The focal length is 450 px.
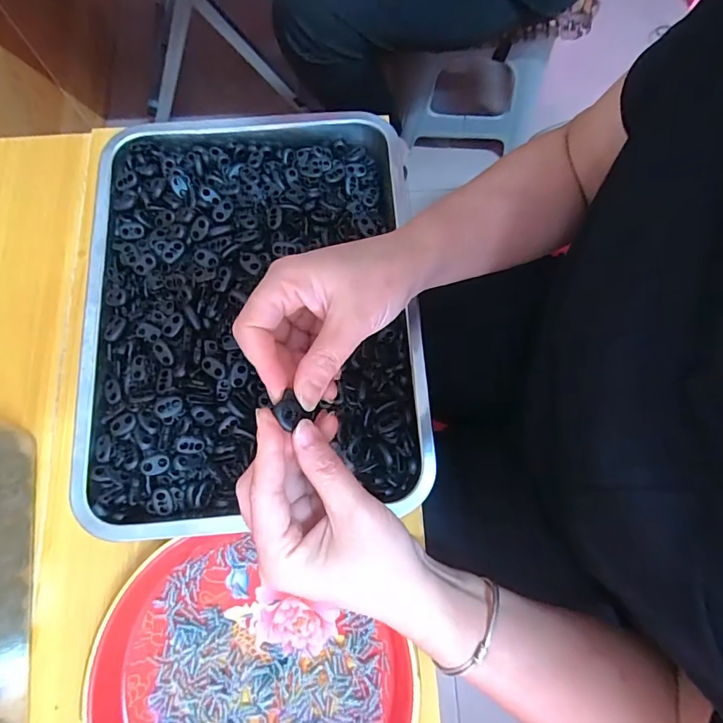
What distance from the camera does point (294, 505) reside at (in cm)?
25.0

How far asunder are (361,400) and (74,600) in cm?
27.1

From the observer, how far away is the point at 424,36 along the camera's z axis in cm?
79.2

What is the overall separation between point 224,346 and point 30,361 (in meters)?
0.21

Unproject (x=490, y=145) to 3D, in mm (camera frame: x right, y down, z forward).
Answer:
(333, -556, 1168)

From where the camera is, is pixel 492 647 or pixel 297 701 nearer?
pixel 492 647

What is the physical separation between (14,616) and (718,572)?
17.94 inches

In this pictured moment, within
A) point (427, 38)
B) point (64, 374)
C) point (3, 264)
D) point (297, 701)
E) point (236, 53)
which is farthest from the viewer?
point (236, 53)

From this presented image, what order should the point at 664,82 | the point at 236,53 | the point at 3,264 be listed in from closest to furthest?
the point at 664,82, the point at 3,264, the point at 236,53

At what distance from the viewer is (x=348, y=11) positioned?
70.3cm

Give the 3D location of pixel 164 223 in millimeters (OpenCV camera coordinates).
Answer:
(-171, -120, 393)

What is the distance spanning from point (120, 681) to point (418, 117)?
116.5cm

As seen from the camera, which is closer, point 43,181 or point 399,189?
point 43,181

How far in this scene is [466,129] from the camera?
1.11 m

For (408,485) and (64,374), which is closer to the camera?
(408,485)

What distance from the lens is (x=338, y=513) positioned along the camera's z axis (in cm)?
22.3

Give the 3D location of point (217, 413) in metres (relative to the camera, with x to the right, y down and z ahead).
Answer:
(-0.114, 0.041, 0.357)

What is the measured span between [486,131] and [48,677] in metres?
1.25

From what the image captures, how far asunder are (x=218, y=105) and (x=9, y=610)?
4.024 ft

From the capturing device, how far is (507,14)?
0.81 meters

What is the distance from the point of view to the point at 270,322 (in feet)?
0.79

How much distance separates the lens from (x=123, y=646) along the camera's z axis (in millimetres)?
341

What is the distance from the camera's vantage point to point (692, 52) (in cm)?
27.7
